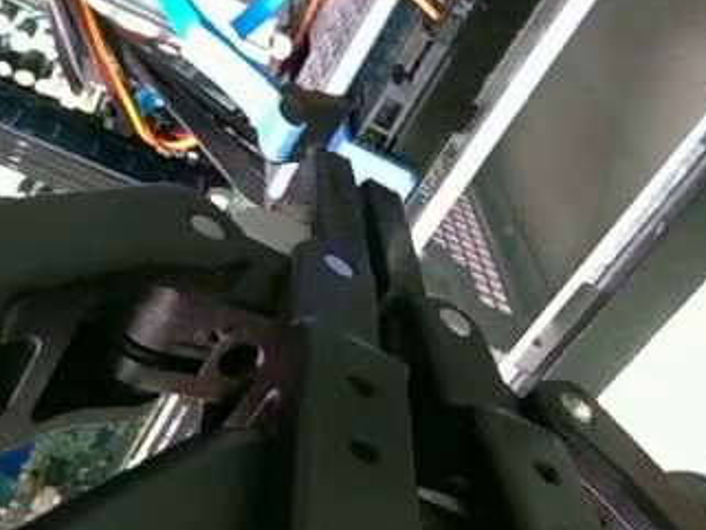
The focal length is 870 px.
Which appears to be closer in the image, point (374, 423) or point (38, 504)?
point (374, 423)

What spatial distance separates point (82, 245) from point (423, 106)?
0.14 meters

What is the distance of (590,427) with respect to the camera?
0.12 metres

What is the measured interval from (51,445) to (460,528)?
1.331 feet

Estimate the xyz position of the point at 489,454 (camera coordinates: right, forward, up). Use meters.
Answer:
(0.015, 0.096, -0.021)

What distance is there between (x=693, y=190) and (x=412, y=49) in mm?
76

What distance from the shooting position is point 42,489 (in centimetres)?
44.8

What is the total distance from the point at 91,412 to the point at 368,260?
0.05 meters

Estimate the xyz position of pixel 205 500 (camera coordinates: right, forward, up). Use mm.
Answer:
(-13, 77, -21)

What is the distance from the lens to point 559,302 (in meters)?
0.24

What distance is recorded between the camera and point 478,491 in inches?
3.78

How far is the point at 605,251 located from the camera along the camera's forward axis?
22.8 cm

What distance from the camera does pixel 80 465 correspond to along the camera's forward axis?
462mm

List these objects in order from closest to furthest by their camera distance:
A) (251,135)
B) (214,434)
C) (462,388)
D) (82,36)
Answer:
(214,434)
(462,388)
(82,36)
(251,135)

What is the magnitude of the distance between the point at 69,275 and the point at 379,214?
69 mm

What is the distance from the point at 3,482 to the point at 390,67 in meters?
0.33

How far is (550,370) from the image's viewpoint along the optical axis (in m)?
0.24

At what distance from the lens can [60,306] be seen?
0.09 meters

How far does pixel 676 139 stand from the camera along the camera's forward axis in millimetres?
254

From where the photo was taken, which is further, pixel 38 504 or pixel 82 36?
pixel 38 504

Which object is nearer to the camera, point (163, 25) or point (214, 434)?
point (214, 434)

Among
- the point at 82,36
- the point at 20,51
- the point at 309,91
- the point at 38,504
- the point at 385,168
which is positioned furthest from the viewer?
the point at 38,504

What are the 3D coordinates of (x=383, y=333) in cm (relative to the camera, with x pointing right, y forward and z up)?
(0.4, 13.0, -1.0)
